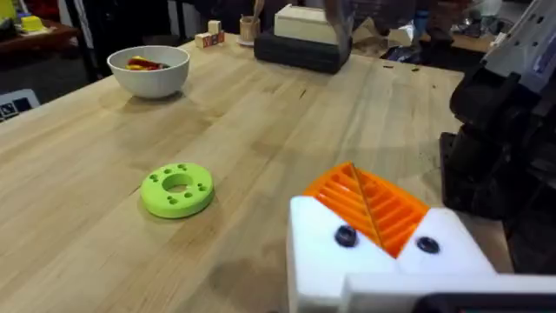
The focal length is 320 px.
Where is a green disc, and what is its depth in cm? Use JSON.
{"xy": [170, 203], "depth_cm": 37.1}
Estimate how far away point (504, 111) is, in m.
0.373
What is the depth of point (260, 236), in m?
0.363
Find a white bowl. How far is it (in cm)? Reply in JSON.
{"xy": [151, 83], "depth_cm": 57.7}
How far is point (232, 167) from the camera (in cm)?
46.5
